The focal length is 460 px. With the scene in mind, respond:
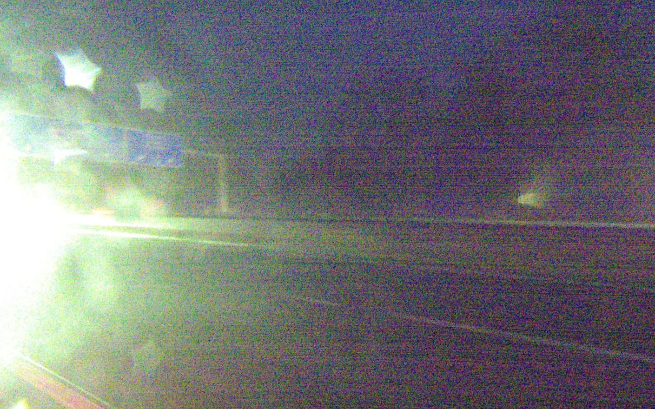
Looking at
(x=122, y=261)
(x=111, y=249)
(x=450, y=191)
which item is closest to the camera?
(x=122, y=261)

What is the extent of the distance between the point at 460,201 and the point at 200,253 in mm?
48586

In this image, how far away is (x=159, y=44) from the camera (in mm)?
1248

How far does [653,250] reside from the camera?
847 centimetres

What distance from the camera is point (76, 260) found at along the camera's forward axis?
11.1 metres

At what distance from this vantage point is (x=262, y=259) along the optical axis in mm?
11305

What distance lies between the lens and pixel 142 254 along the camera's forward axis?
40.0 feet

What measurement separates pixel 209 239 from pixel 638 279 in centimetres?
1159

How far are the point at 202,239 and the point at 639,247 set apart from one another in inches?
468

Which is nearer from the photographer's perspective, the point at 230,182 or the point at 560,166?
the point at 560,166

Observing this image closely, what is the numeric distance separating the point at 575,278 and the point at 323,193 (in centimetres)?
4967

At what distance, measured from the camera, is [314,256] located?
1175cm

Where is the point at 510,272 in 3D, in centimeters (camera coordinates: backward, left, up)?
(-951, -358, -129)

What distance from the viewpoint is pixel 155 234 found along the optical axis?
56.7ft

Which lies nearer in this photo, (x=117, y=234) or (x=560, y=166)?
(x=117, y=234)

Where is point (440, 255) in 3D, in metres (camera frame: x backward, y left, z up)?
(-10.55, -2.49, -1.10)

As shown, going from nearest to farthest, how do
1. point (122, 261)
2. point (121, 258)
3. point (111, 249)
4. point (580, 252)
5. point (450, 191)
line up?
point (580, 252)
point (122, 261)
point (121, 258)
point (111, 249)
point (450, 191)

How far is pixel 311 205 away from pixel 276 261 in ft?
151

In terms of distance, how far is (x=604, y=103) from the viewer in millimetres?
44217

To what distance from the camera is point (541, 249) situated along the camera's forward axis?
9.54 m

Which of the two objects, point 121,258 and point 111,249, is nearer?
point 121,258

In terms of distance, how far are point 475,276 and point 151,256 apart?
7.85 metres

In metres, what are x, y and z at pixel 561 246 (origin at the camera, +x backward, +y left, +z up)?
(-9.34, -4.46, -0.77)
